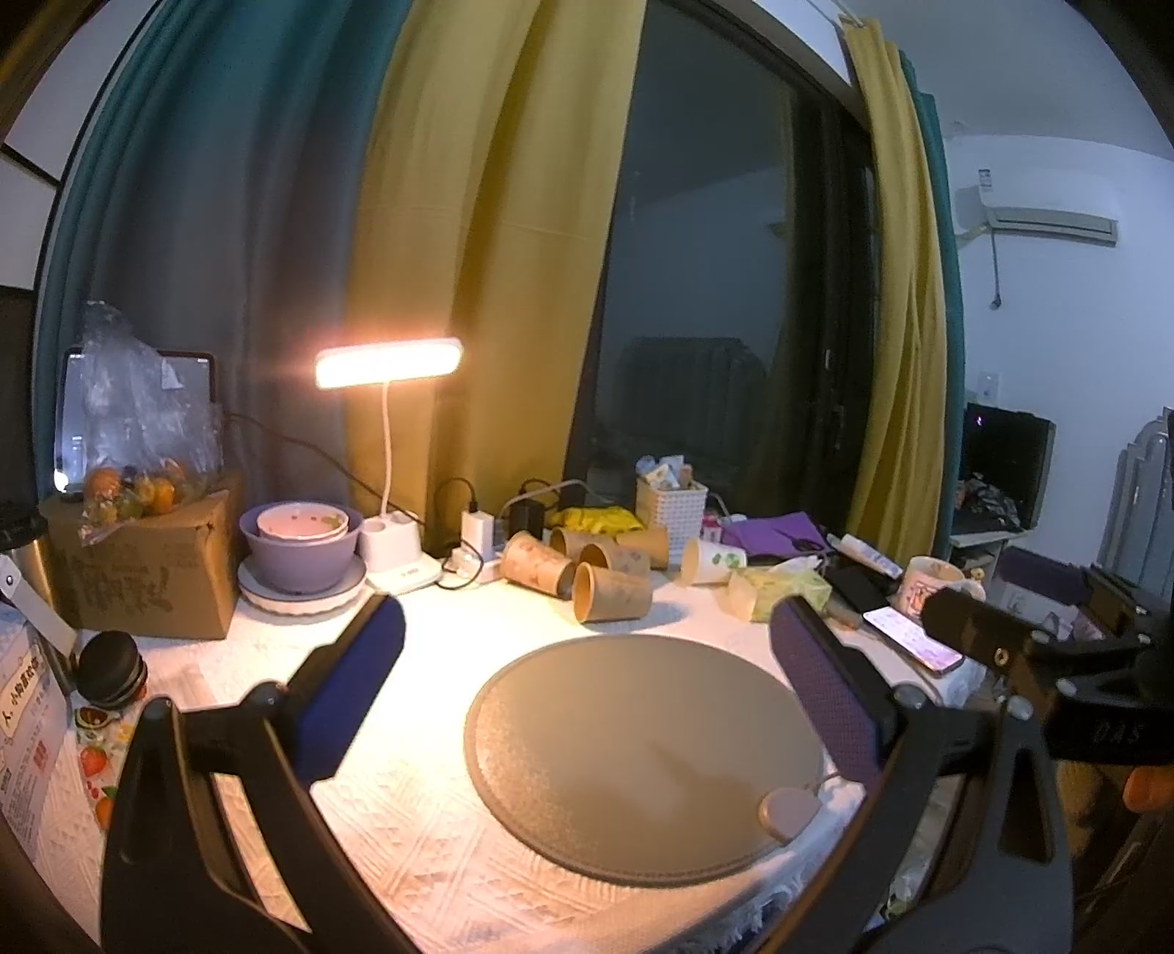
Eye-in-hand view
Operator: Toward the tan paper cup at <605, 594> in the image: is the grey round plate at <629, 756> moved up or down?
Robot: up
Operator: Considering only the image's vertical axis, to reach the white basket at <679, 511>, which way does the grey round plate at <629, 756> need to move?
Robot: up
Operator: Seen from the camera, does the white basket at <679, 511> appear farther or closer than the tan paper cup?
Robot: farther
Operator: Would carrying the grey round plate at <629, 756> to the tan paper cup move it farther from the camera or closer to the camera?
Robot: farther
